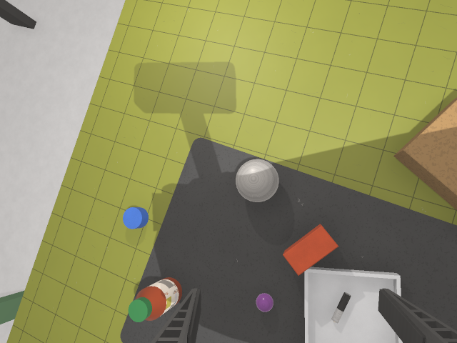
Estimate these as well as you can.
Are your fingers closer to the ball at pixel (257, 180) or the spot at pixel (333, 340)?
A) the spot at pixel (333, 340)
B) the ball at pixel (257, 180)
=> B)
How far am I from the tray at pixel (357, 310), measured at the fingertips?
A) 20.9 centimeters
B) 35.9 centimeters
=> B)
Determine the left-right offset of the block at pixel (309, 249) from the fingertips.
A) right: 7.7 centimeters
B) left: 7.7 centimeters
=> A)
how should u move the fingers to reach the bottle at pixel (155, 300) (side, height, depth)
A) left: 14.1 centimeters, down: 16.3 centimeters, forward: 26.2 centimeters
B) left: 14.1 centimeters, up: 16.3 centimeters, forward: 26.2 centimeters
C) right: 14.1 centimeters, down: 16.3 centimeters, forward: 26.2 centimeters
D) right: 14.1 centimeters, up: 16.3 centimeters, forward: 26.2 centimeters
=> A)
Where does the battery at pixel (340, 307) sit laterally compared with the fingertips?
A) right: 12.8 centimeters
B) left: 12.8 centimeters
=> A)
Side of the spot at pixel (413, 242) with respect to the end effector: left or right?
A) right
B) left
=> A)
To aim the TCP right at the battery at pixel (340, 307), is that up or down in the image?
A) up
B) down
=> B)
